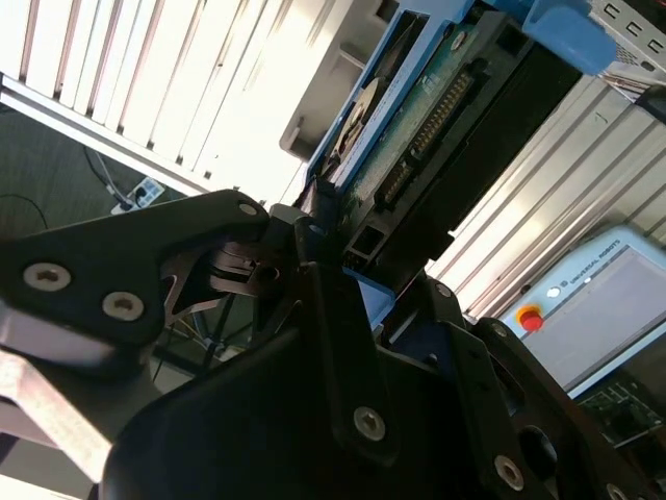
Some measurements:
further back: pixel (175, 250) or pixel (414, 173): pixel (414, 173)
spatial distance pixel (512, 456) to pixel (349, 443): 34mm
pixel (512, 456) depth estimate: 76mm
nearer the camera, pixel (86, 163) or pixel (349, 443): pixel (349, 443)
distance from pixel (86, 163) to pixel (414, 173): 1606mm
pixel (348, 304) z distance from camera: 93mm
